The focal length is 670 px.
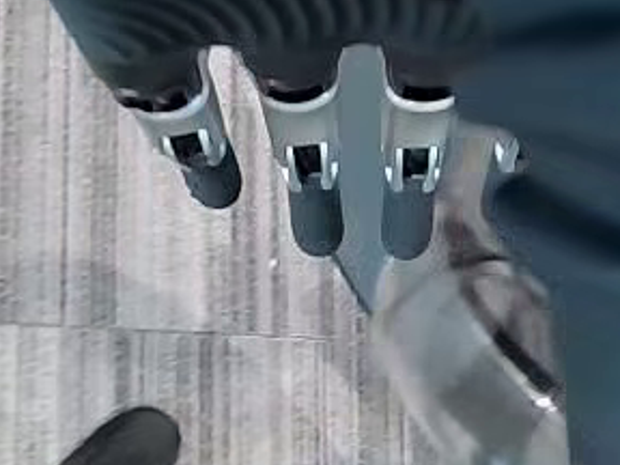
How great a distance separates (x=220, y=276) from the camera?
586mm

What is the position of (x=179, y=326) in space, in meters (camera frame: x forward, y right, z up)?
(0.566, -0.107, -0.079)

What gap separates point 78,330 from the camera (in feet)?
1.784

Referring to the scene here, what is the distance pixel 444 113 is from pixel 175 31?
0.069 meters

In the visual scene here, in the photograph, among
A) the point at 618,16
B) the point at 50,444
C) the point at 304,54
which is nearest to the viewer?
the point at 618,16

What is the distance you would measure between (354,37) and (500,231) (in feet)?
0.093

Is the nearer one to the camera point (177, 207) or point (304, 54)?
point (304, 54)

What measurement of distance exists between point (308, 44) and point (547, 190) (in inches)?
1.32

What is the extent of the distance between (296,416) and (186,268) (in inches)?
6.23

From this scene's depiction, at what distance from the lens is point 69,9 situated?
0.308ft

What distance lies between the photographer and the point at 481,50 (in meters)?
0.072

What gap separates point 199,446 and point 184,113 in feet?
1.508

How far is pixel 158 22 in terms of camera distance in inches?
3.55

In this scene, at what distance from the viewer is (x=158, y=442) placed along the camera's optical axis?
0.524 meters

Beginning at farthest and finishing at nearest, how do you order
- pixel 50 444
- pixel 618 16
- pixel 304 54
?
pixel 50 444 → pixel 304 54 → pixel 618 16

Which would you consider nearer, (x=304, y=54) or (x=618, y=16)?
(x=618, y=16)

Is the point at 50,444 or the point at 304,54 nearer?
the point at 304,54

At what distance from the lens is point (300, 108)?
15.4 cm

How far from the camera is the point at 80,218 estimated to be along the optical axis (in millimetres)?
563

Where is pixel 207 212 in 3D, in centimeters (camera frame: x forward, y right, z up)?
(59.3, -8.5, 1.5)

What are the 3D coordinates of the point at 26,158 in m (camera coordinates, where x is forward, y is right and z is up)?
(0.562, -0.215, 0.053)

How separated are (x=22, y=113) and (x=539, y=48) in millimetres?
562

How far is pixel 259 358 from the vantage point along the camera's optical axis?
580mm
